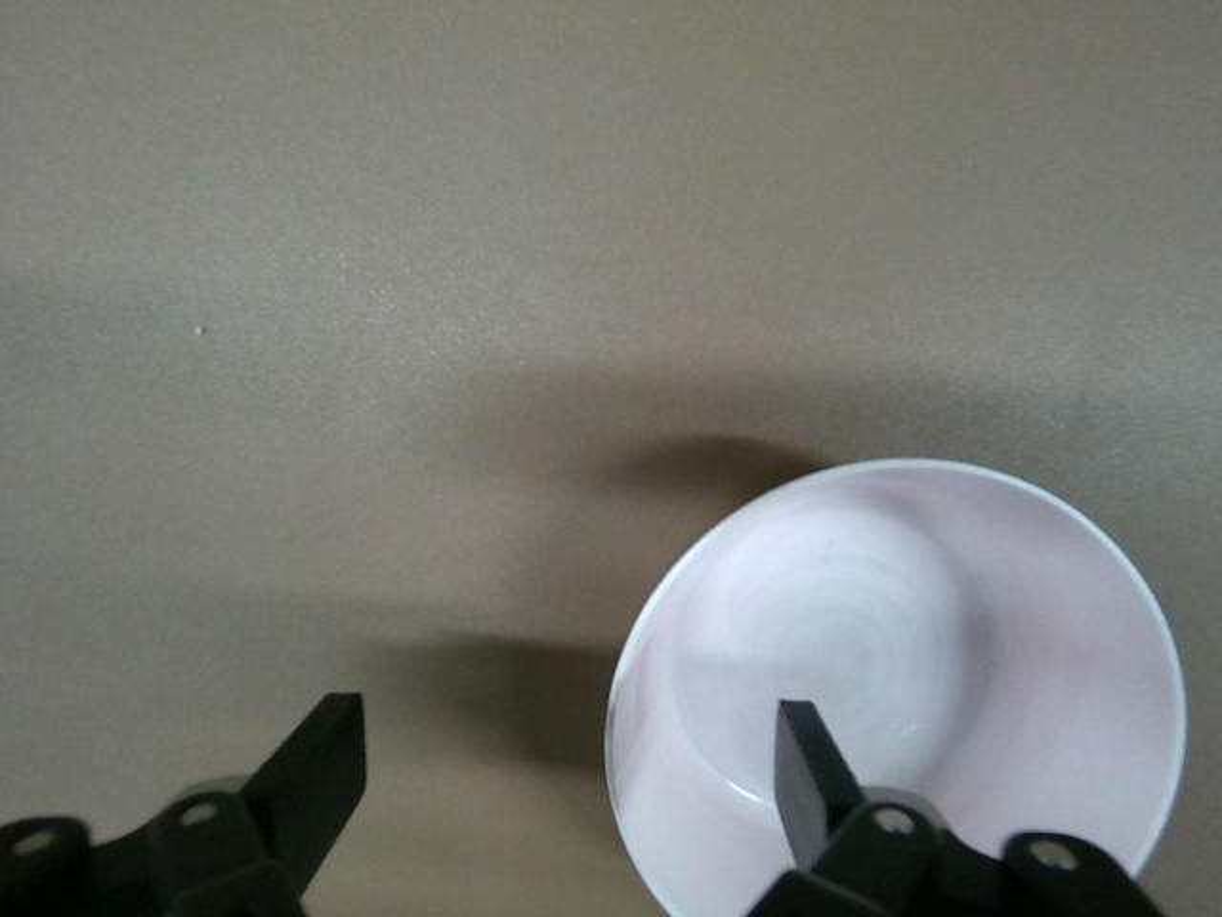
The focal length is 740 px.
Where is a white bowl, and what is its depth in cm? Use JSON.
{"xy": [982, 650], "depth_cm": 19.1}
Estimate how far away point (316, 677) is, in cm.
19.2
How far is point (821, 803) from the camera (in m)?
0.117
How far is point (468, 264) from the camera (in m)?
0.181
